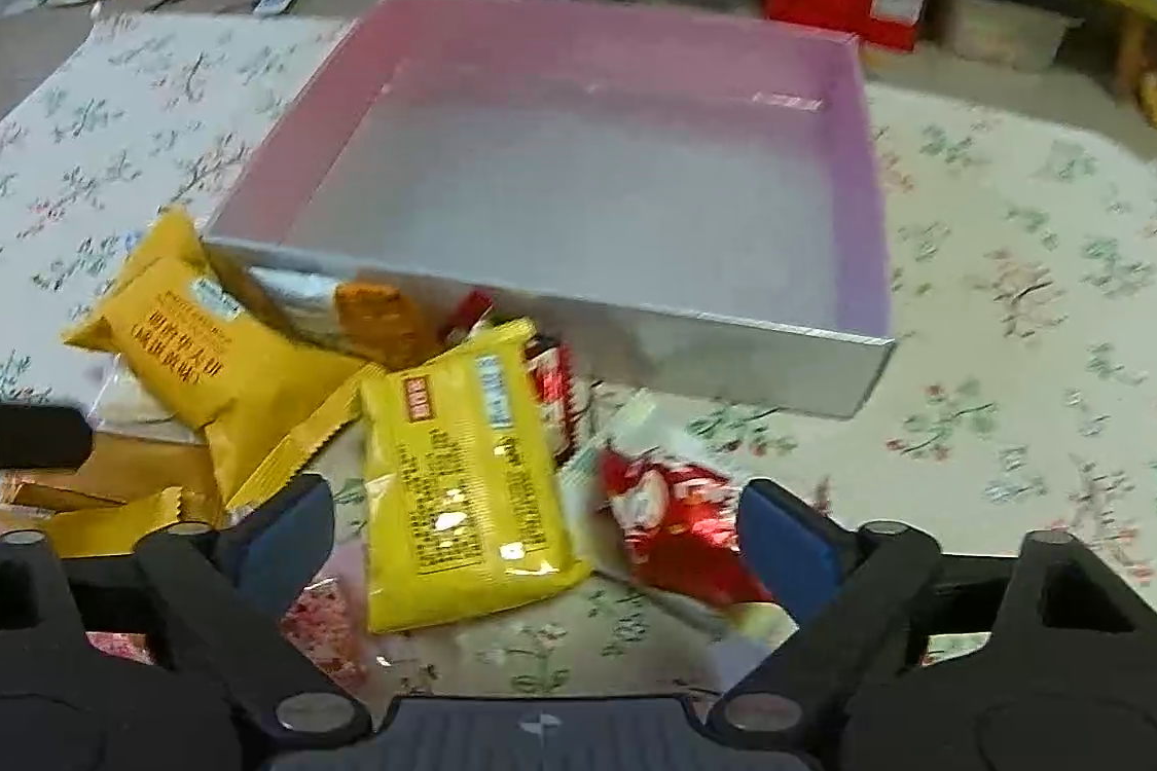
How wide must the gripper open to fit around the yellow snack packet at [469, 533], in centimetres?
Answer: Just about 5.1 centimetres.
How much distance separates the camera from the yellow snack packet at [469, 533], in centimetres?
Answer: About 19.0 centimetres.
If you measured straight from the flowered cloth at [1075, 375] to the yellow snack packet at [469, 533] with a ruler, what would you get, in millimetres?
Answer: About 252 millimetres apart.
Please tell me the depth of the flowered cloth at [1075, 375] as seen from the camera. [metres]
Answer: Estimated at 0.262 metres.
